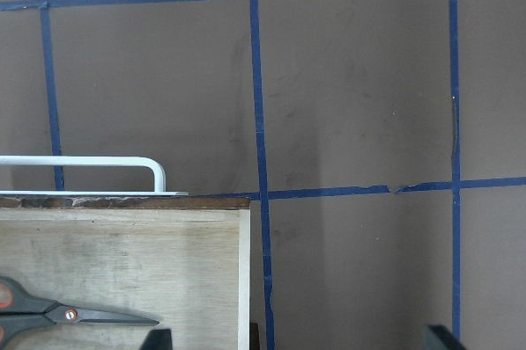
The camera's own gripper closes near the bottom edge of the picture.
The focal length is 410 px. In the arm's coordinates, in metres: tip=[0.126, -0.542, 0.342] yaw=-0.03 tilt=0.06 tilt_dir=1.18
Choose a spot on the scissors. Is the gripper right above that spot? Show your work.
Scissors: at (10, 312)
Where the gripper would land: (268, 222)
Gap right in the image ≈ -0.238 m
Gap up in the image ≈ -0.061 m
Image right, in the arm's axes = (cos(yaw), sin(yaw)) = (cos(-0.03), sin(-0.03)) = (1.000, -0.030)
Image up, in the arm's axes = (-sin(yaw), cos(yaw)) = (0.030, 1.000)
Move = gap right × image right + gap up × image up = -0.238 × (1.000, -0.030) + (-0.061) × (0.030, 1.000) = (-0.240, -0.054) m
Target = tip + move = (0.126, -0.542) + (-0.240, -0.054) = (-0.114, -0.596) m
Distance to move = √((-0.240)² + (-0.054)²) = 0.246 m
Lined up (within 0.02 m)? 0.246 ≥ 0.02, so no
